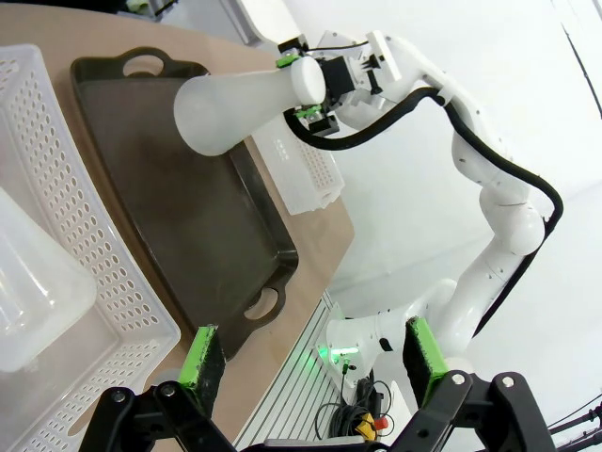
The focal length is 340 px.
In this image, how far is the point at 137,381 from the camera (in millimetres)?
212

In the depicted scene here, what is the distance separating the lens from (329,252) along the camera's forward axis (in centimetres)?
80.5

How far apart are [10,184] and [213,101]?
24.1 centimetres

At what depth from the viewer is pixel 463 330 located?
716 mm

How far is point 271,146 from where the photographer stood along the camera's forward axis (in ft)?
2.111

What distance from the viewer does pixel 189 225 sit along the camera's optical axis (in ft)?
1.384

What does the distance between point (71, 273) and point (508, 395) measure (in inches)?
10.37

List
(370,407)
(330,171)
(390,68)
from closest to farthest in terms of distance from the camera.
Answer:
(390,68), (330,171), (370,407)

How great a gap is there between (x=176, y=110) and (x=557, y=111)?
1.558 meters

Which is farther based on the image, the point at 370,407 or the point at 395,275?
the point at 395,275

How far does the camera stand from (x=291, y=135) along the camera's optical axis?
0.620 meters

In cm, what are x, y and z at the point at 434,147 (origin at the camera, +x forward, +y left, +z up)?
(145.2, -60.9, 37.6)

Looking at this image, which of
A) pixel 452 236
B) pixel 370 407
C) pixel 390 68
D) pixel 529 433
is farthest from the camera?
pixel 452 236

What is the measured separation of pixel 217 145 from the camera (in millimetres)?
400

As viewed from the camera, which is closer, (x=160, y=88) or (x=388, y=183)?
(x=160, y=88)

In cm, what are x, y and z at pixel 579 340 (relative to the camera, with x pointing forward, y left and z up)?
(128.2, -145.3, -57.7)

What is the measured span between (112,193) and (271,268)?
0.296m

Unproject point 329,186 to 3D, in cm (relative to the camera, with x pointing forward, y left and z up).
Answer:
(81.8, -6.9, 10.3)

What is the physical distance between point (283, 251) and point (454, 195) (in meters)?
1.202

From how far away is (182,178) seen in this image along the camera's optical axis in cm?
43.6

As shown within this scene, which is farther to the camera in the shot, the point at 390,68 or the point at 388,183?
the point at 388,183

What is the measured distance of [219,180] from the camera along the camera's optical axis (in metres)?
0.510

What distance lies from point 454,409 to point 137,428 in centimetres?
9.6
